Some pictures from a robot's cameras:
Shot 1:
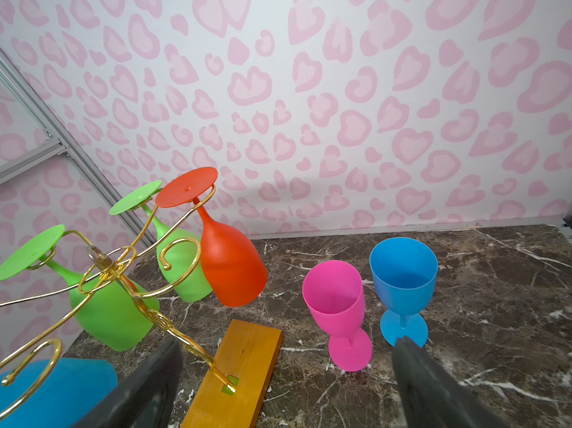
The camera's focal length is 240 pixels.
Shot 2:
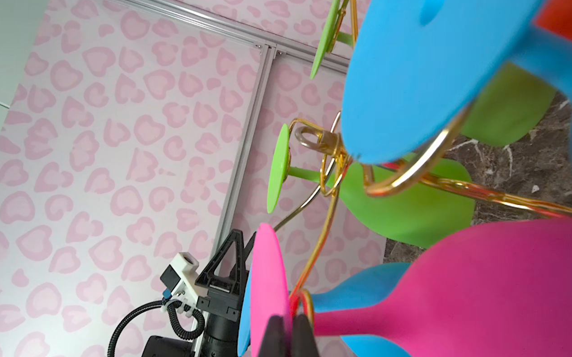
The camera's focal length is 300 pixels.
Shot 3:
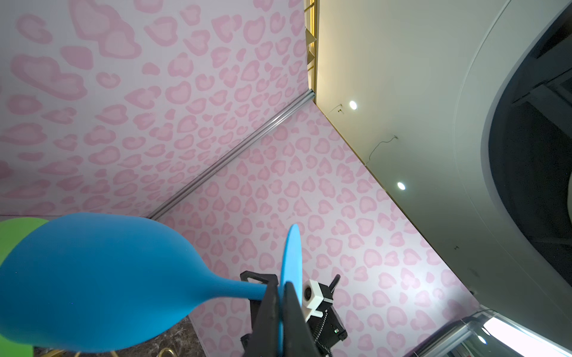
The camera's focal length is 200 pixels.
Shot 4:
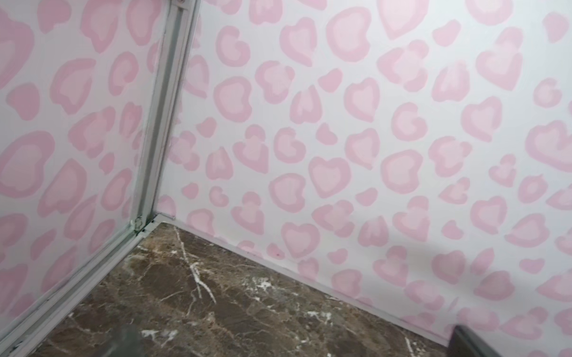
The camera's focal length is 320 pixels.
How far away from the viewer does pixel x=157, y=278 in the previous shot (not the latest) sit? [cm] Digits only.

11.6

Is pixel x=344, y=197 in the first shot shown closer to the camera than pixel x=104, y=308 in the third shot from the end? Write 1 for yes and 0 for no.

1

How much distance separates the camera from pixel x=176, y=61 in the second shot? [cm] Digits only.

76.9

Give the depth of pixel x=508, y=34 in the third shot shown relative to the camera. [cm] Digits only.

112.9

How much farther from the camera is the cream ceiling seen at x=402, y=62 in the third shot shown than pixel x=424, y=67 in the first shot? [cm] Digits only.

136.0

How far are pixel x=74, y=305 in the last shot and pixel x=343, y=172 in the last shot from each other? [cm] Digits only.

41.6

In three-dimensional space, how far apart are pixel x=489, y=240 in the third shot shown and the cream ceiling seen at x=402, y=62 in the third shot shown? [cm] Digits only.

192.3

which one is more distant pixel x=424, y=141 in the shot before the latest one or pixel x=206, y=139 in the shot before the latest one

pixel x=424, y=141 in the shot before the latest one

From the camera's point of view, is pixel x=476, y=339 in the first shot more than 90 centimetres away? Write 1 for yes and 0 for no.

0

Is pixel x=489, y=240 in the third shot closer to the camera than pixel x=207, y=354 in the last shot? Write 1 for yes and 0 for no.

0

